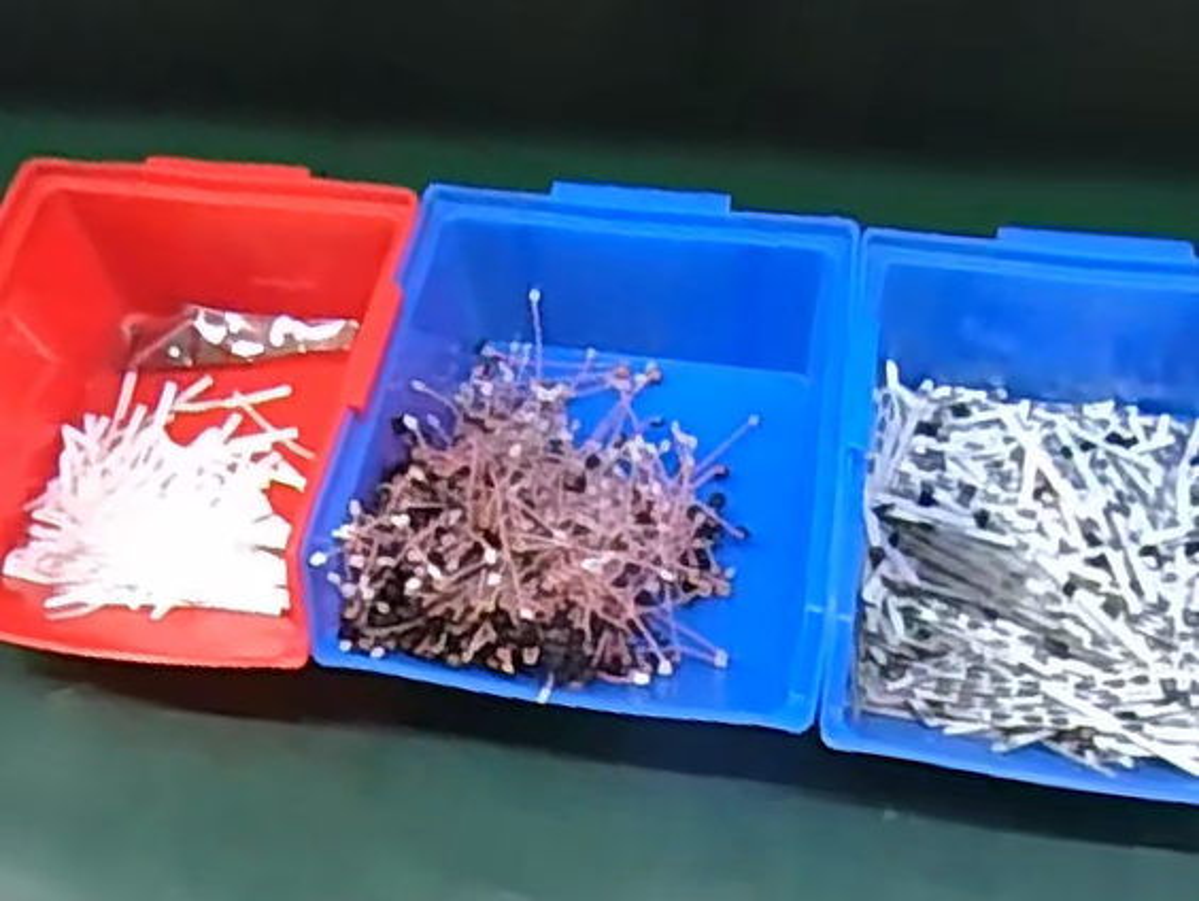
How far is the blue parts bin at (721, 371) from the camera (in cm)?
34.6
